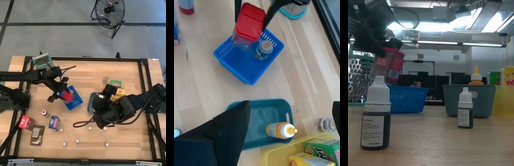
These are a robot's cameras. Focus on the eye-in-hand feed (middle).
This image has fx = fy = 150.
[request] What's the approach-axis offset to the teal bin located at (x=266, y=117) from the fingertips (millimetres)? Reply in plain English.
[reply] The remaining forward travel before the fingers are even with the teal bin located at (x=266, y=117) is 239 millimetres.
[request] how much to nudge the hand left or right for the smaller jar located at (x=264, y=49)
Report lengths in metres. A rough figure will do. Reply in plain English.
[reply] To be in line with the smaller jar located at (x=264, y=49), the fingertips should slide 0.05 metres left.
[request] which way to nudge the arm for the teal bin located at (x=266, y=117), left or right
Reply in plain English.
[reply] The teal bin located at (x=266, y=117) is positioned to the gripper's left.
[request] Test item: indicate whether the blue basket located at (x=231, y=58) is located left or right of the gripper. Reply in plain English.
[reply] Relative to the gripper, the blue basket located at (x=231, y=58) is on the left.
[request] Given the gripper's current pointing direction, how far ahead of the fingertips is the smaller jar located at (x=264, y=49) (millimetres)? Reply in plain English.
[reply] The fingertips would come level with the smaller jar located at (x=264, y=49) after a forward move of 292 millimetres.
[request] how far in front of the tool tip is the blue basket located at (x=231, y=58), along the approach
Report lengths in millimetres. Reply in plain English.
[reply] Projected onto the approach axis, the distance from the fingertips to the blue basket located at (x=231, y=58) comes to 299 millimetres.
